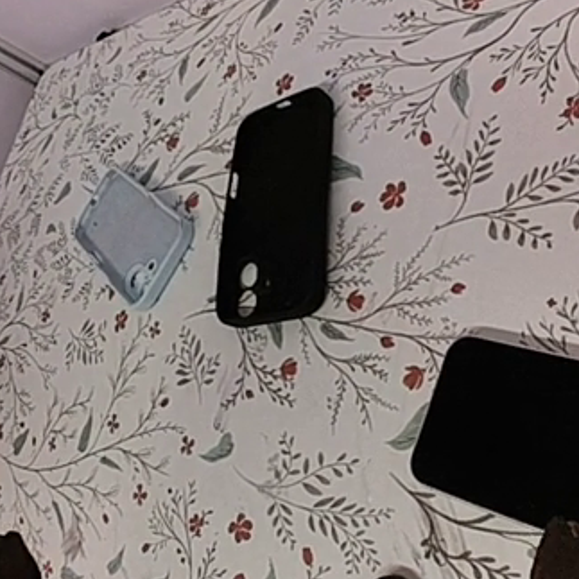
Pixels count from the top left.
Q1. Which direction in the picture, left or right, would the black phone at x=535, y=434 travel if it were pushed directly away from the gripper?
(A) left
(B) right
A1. (B) right

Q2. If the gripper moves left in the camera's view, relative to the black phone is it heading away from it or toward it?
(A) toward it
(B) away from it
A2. (B) away from it

